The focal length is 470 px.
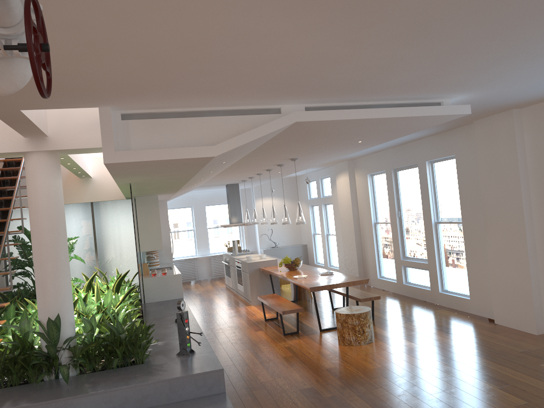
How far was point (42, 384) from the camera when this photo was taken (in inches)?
173

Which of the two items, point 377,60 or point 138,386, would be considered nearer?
point 377,60

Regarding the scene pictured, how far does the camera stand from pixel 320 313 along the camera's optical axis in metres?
7.83

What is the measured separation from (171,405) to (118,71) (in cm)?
288

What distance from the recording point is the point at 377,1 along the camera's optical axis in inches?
87.7

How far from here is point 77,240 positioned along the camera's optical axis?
8038 mm

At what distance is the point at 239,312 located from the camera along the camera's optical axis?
8.55 metres

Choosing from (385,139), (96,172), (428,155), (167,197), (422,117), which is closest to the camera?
(422,117)

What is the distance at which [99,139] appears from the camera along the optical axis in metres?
4.72

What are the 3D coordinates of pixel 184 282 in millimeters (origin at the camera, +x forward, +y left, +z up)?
(13362, 2479, -2238)

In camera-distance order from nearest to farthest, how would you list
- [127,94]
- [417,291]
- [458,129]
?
[127,94] → [458,129] → [417,291]

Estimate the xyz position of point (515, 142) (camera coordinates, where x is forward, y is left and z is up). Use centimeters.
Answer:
(564, -292, 74)

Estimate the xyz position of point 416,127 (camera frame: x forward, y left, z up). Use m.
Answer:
(5.11, -1.56, 0.83)

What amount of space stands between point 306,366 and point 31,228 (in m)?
3.24

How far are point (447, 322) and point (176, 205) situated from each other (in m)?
8.89

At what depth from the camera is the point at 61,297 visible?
4610 mm

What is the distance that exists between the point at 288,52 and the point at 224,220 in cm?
1141

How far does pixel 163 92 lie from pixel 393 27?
1.70m

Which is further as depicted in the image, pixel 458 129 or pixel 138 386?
pixel 458 129

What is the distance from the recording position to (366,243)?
9923 millimetres

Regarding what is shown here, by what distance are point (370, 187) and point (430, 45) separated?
6.78m

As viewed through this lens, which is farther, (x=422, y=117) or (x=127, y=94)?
(x=422, y=117)

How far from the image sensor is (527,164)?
5.66 m
